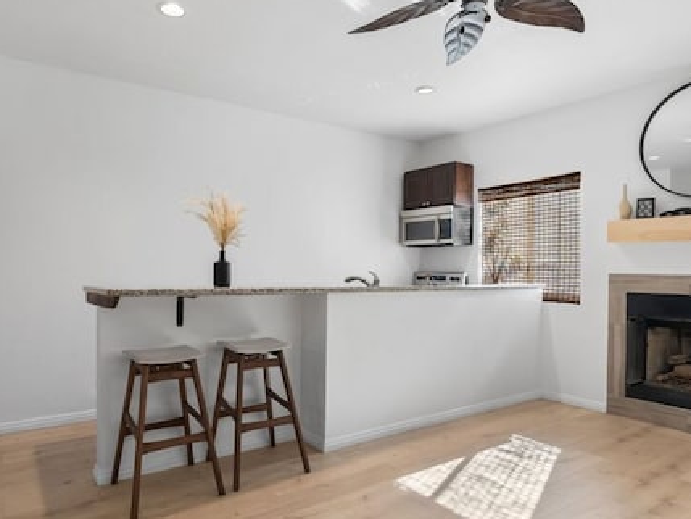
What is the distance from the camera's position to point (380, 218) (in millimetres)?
5491

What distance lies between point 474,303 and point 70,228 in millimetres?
3066

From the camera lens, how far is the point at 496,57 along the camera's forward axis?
339 cm

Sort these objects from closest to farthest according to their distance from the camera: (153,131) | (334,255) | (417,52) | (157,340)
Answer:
(157,340), (417,52), (153,131), (334,255)

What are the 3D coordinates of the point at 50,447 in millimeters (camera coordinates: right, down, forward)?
(-1845, 1178, 3168)

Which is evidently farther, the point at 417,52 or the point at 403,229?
the point at 403,229

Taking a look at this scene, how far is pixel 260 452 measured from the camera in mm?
3052

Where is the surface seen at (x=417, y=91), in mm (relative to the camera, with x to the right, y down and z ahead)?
(585, -1350, 4083)

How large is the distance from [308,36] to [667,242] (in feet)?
9.68

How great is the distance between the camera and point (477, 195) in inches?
202

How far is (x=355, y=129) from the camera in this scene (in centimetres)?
526

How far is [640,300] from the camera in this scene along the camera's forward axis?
12.7 ft

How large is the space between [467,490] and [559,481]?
535 millimetres

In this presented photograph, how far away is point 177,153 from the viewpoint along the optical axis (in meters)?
4.18

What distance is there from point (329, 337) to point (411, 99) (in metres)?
2.29

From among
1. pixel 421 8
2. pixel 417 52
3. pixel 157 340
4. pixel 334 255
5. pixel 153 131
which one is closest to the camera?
pixel 421 8

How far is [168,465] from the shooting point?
9.22 feet

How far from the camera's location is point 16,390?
351cm

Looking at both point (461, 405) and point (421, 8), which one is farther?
point (461, 405)

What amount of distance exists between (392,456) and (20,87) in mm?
3507

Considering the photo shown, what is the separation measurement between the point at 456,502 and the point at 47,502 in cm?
196

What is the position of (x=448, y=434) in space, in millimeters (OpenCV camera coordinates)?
(705, 1195, 3403)

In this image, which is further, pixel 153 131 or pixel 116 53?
pixel 153 131
